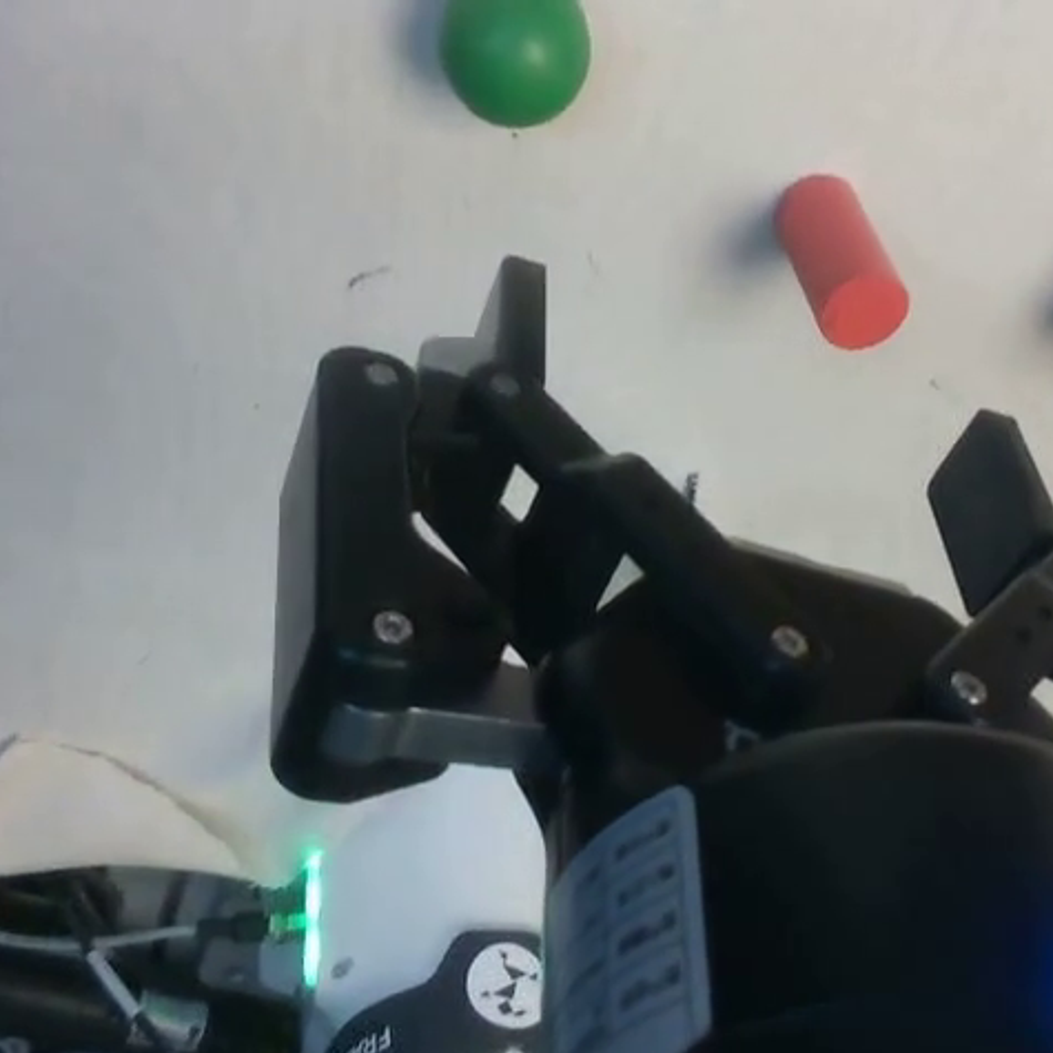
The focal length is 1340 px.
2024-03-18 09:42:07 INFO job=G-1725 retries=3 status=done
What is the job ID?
The job ID is G-1725.
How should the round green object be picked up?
Grip gently around its middle; it may roll.
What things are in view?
A green ball, a red cylinder, a black gripper and part of a white robot arm with a green light are on or above a pale surface.
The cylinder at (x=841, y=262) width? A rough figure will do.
3 centimeters.
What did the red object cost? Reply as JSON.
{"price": null, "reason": "can't tell from the photo"}
